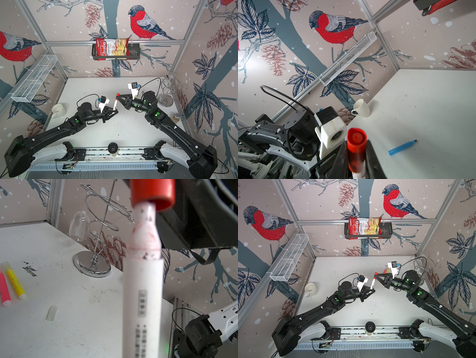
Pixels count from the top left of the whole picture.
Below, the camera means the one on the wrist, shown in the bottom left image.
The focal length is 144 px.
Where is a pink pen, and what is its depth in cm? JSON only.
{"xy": [3, 286], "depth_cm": 34.8}
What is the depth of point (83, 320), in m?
0.396
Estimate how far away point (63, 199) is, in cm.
69.2
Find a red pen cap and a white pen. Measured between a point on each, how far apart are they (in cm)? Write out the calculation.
Red pen cap: pixel (151, 181), depth ~ 4.6 cm
White pen: pixel (142, 301), depth ~ 5.0 cm
Gap in the image plane ~ 3.6 cm
Depth gap = 5.0 - 4.6 = 0.4 cm
Straight-line distance = sqrt(gap in the image plane**2 + depth gap**2) = sqrt(3.6**2 + 0.4**2) = 3.6 cm
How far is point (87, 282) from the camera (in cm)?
51.3
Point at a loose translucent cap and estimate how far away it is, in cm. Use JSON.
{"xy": [51, 313], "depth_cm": 36.8}
